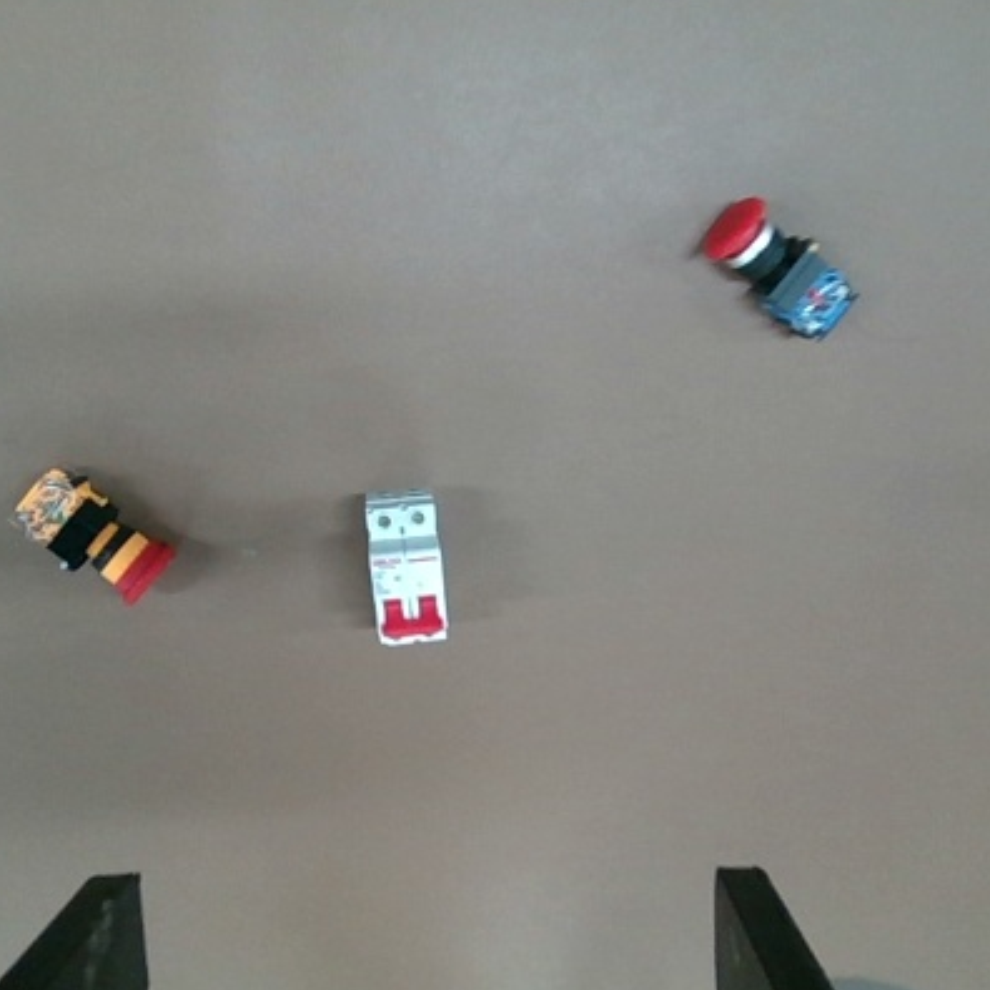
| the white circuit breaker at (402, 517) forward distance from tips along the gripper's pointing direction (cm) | 34.2 |
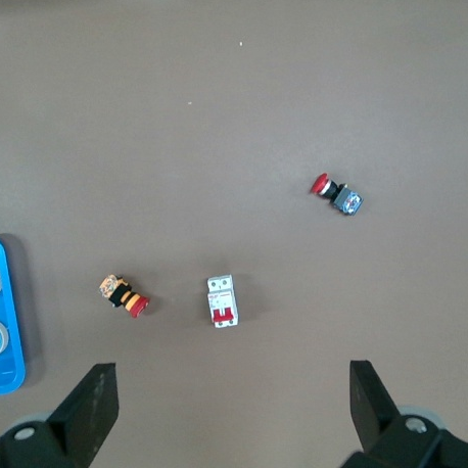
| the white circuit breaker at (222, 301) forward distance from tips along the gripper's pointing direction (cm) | 42.8 |
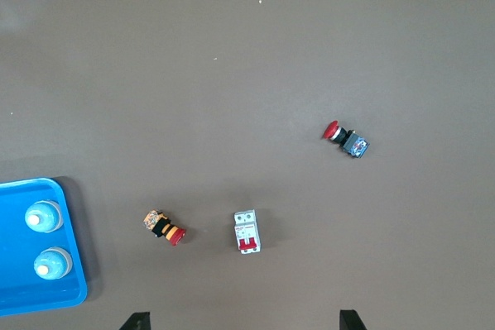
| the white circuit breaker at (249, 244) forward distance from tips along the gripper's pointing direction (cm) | 40.6 |
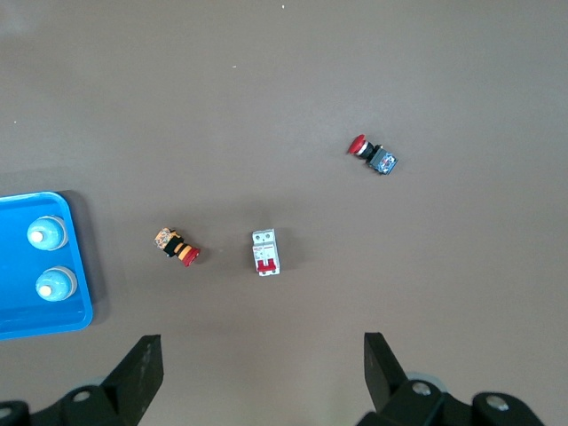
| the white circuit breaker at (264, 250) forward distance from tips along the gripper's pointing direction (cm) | 40.8 |
